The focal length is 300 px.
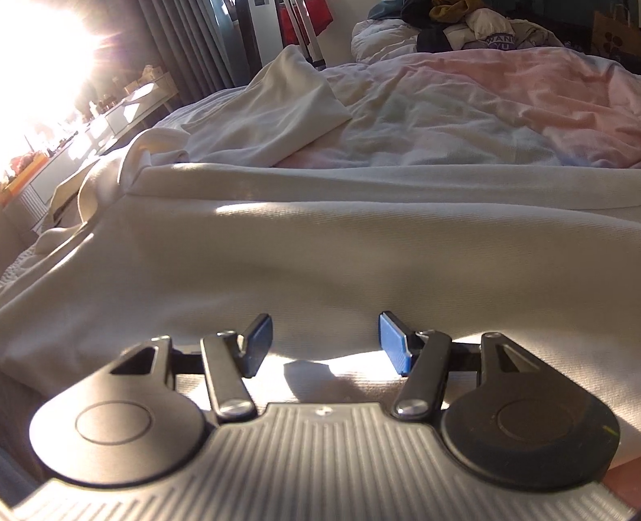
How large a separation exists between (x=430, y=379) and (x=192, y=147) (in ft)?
1.566

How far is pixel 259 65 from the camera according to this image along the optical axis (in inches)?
30.68

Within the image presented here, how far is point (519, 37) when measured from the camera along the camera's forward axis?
606 millimetres

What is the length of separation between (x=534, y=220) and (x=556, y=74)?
0.354 meters

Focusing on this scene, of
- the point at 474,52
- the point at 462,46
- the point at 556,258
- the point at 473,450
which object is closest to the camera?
the point at 473,450

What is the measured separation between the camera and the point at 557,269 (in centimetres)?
12.8

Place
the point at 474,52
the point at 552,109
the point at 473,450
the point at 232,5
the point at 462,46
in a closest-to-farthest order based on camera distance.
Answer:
the point at 473,450
the point at 552,109
the point at 474,52
the point at 462,46
the point at 232,5

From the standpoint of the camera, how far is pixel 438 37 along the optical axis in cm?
72.9

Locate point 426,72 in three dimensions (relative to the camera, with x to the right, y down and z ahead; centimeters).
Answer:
(15.1, -26.8, 35.2)

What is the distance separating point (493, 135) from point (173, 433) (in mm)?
336

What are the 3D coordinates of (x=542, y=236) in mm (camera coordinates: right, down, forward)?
(121, -12, 131)

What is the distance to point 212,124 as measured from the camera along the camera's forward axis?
0.456m

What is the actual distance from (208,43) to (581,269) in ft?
5.913

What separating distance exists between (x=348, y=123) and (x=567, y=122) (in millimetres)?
276

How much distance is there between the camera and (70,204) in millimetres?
344

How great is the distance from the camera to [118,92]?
1266 mm

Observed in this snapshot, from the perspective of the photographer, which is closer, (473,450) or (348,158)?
(473,450)

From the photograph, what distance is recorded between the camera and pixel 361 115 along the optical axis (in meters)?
0.346

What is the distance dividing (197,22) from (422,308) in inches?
70.94

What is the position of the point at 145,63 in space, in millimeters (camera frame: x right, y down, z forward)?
(-1111, -1214, 1351)

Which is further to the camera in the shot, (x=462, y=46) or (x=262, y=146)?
(x=462, y=46)

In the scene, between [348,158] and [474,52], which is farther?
[474,52]

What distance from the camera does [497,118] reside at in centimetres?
27.3
